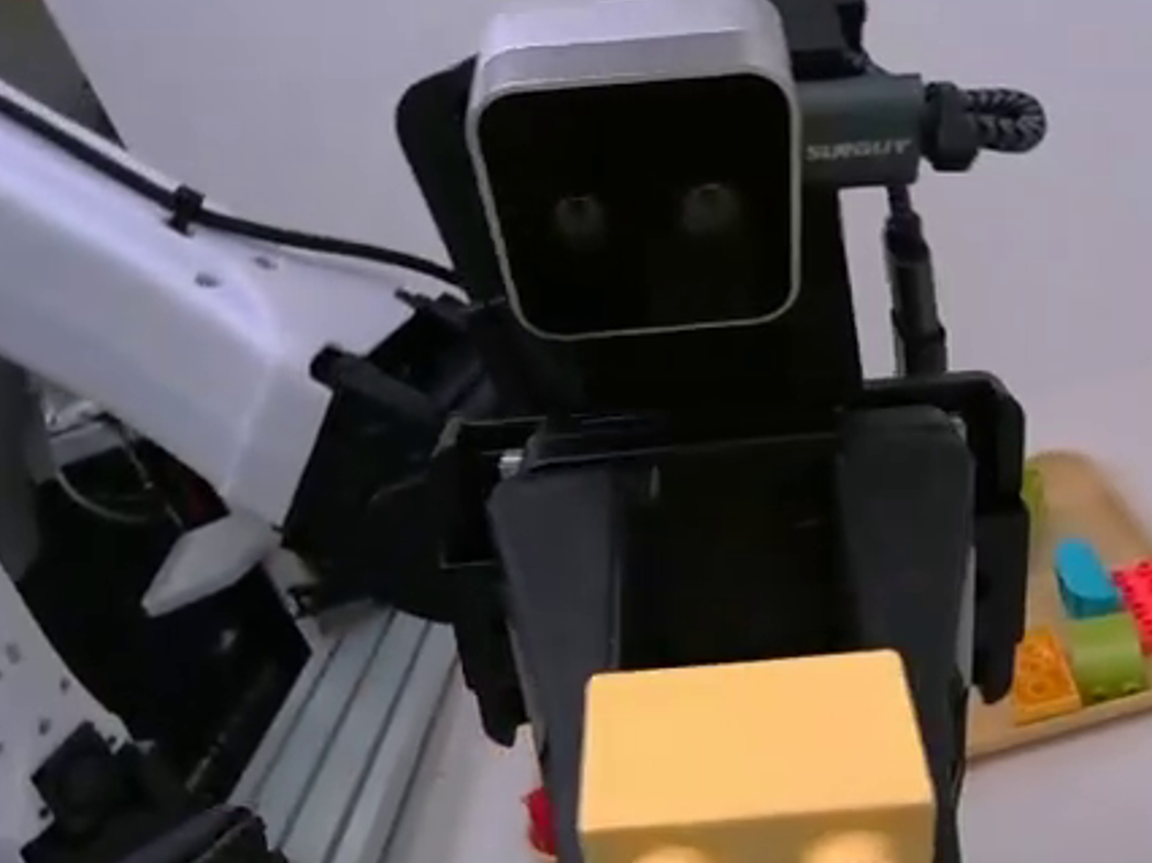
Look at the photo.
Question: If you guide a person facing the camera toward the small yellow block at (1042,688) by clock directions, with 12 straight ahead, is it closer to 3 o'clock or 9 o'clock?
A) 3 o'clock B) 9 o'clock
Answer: B

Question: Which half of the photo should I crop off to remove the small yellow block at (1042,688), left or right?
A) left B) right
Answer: B

